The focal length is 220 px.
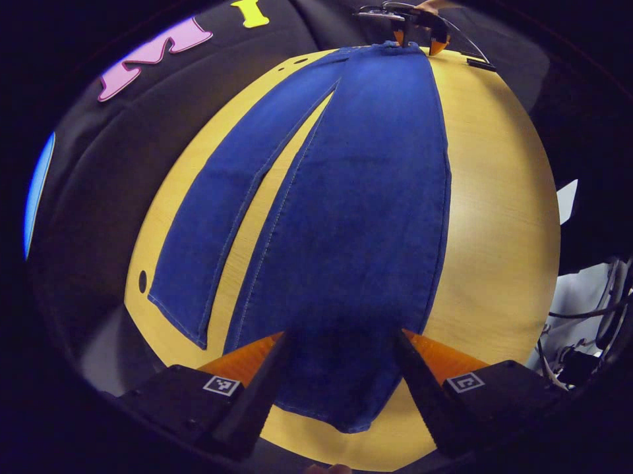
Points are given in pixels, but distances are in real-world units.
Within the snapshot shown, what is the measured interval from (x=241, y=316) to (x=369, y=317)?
0.141 m

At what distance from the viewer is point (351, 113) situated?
245mm

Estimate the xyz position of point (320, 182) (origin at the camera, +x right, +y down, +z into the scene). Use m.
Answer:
(0.003, -0.068, 0.225)

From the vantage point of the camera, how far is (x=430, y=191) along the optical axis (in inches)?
6.80

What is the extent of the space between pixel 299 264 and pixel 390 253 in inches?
3.44

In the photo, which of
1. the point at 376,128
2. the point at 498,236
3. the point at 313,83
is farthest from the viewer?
the point at 313,83

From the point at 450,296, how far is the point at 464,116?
25.3 cm

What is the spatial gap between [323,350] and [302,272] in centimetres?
8.6

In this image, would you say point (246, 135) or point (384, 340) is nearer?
point (384, 340)

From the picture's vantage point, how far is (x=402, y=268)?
0.163 m

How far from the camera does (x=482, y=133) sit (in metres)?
0.163

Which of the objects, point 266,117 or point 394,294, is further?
point 266,117

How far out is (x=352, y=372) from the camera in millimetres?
147

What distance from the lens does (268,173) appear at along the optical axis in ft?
0.863

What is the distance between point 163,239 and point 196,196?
5.31 inches

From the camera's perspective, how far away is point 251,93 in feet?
1.294

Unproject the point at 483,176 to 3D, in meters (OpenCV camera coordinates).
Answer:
(0.164, -0.072, 0.153)

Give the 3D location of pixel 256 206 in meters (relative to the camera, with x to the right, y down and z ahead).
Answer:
(-0.075, -0.043, 0.253)

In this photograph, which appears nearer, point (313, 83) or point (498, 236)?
point (498, 236)

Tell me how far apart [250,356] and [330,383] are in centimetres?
9.7

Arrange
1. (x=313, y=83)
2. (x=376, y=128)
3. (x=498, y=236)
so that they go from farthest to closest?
(x=313, y=83)
(x=376, y=128)
(x=498, y=236)

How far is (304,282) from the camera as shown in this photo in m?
0.193

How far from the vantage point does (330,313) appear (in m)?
0.174
